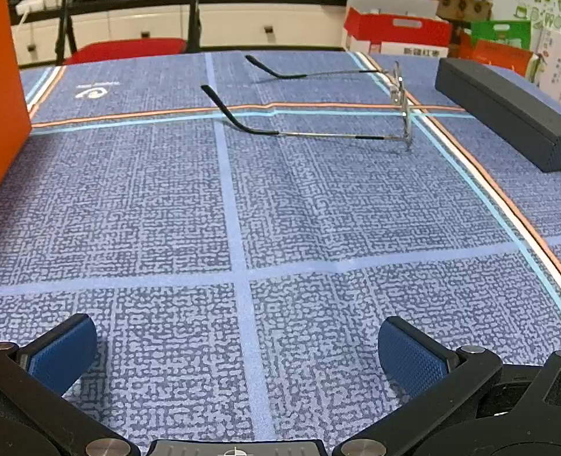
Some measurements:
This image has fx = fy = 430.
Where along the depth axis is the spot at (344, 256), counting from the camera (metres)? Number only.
0.196
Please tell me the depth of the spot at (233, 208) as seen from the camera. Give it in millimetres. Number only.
217
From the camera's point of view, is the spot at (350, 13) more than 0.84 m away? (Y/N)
Y
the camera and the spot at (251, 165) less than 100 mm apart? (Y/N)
N
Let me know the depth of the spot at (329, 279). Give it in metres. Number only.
0.184
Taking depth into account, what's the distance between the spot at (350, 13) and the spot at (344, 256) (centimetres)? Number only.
129.8
